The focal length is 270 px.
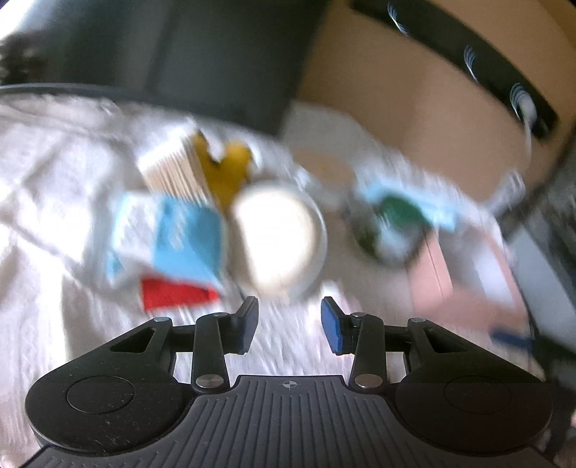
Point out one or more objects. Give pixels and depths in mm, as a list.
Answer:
- blue-and-white pack [169, 241]: 198 mm
- cream pouch [277, 234]: 229 mm

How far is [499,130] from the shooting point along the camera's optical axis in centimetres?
38.8

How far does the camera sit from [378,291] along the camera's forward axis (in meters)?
0.31

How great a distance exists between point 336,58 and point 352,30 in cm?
6.0

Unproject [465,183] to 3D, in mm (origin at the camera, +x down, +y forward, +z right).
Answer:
(-117, 480, 376)

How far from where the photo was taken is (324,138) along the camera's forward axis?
400 mm

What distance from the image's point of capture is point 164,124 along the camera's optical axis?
1.173 ft

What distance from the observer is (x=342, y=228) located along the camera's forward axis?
0.35m

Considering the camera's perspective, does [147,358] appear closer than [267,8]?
Yes

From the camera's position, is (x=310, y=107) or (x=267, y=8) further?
(x=310, y=107)

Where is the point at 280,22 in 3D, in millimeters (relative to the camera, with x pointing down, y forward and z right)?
(-252, 239, -11)

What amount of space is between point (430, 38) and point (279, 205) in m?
0.39

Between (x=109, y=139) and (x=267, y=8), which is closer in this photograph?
(x=267, y=8)

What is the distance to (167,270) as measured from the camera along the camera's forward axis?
200 mm

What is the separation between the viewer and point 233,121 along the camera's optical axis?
1.026ft

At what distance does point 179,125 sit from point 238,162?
0.18 metres

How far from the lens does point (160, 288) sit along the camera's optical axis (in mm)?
213

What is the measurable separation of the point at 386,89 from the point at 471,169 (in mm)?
249
